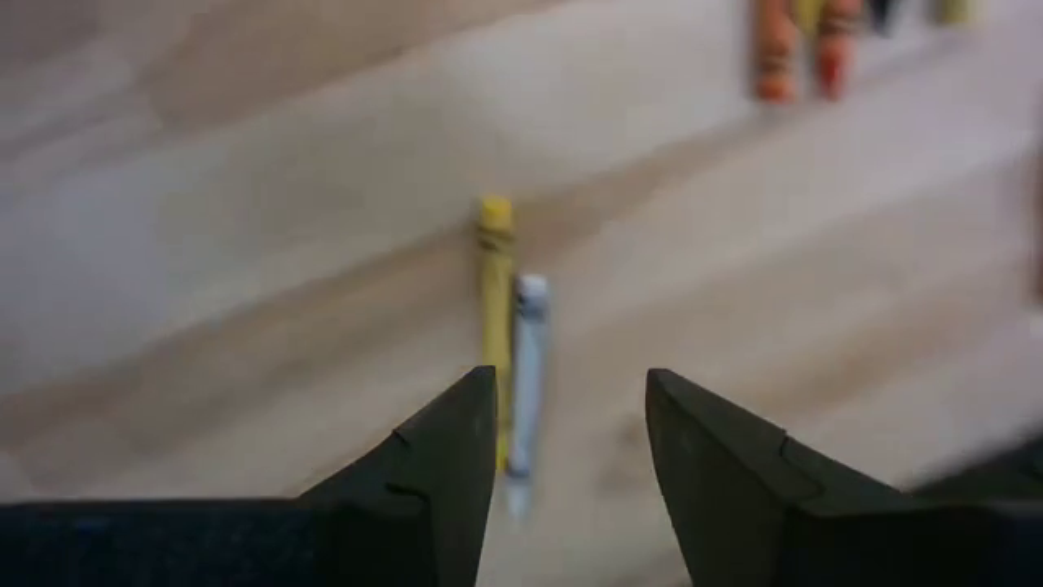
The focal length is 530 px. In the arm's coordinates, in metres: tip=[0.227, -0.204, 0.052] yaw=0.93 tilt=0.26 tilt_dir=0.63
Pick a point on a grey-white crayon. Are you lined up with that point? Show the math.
Grey-white crayon: at (530, 308)
Spot straight below the gripper: (514, 287)
Gap right in the picture: about 0.004 m
Gap up in the picture: about -0.007 m
Picture right, in the arm's axes = (cos(yaw), sin(yaw)) = (cos(0.93), sin(0.93)) = (0.598, 0.802)
Picture up, in the arm's axes = (-sin(yaw), cos(yaw)) = (-0.802, 0.598)
Move = gap right * picture right + gap up * picture up = 0.004 * (0.598, 0.802) + (-0.007) * (-0.802, 0.598) = (0.008, -0.001) m
Target = tip + move = (0.227, -0.204) + (0.008, -0.001) = (0.235, -0.205) m
Distance to move = sqrt(0.008^2 + (-0.001)^2) = 0.008 m
Lined up (within 0.02 m)? 0.008 < 0.02, so yes
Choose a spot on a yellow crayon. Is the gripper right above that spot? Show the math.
Yellow crayon: at (497, 217)
Spot straight below the gripper: (514, 287)
Gap right in the picture: about -0.005 m
Gap up in the picture: about 0.022 m
Picture right, in the arm's axes = (cos(yaw), sin(yaw)) = (cos(0.93), sin(0.93)) = (0.598, 0.802)
Picture up, in the arm's axes = (-sin(yaw), cos(yaw)) = (-0.802, 0.598)
Move = gap right * picture right + gap up * picture up = -0.005 * (0.598, 0.802) + 0.022 * (-0.802, 0.598) = (-0.021, 0.009) m
Target = tip + move = (0.227, -0.204) + (-0.021, 0.009) = (0.206, -0.195) m
Distance to move = sqrt((-0.021)^2 + 0.009^2) = 0.023 m
Lined up (within 0.02 m)? 0.023 >= 0.02, so no
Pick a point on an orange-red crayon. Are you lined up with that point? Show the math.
Orange-red crayon: at (835, 59)
Spot straight below the gripper: (514, 287)
Gap right in the picture: about 0.096 m
Gap up in the picture: about 0.063 m
Picture right, in the arm's axes = (cos(yaw), sin(yaw)) = (cos(0.93), sin(0.93)) = (0.598, 0.802)
Picture up, in the arm's axes = (-sin(yaw), cos(yaw)) = (-0.802, 0.598)
Move = gap right * picture right + gap up * picture up = 0.096 * (0.598, 0.802) + 0.063 * (-0.802, 0.598) = (0.007, 0.115) m
Target = tip + move = (0.227, -0.204) + (0.007, 0.115) = (0.234, -0.089) m
Distance to move = sqrt(0.007^2 + 0.115^2) = 0.115 m
Lined up (within 0.02 m)? 0.115 >= 0.02, so no
